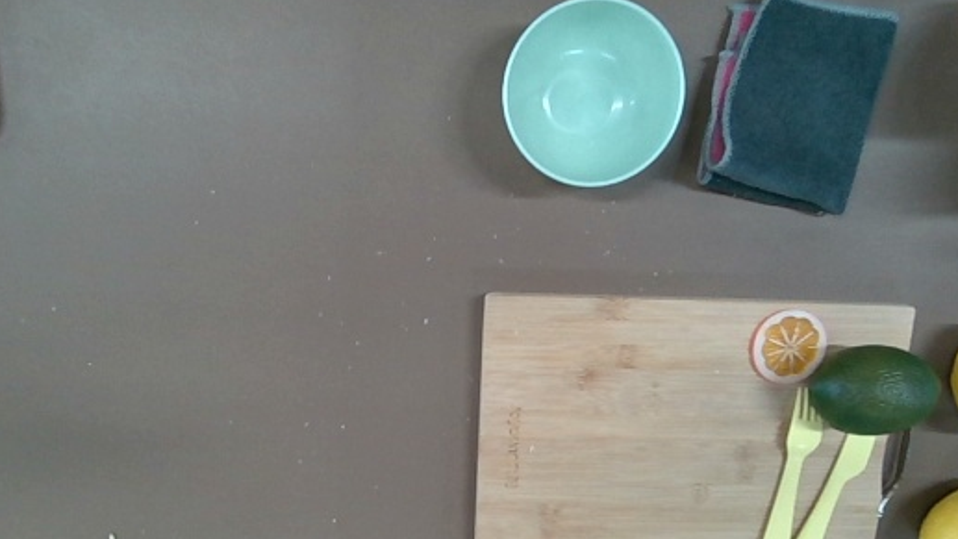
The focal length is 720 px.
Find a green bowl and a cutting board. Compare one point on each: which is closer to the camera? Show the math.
Green bowl: at (595, 69), depth ≈ 50.1 cm
Cutting board: at (632, 430), depth ≈ 56.5 cm
Compare the depths: 50.1 < 56.5
Answer: green bowl
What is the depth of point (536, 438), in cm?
56.7
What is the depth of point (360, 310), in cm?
55.7
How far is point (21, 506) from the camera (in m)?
0.595
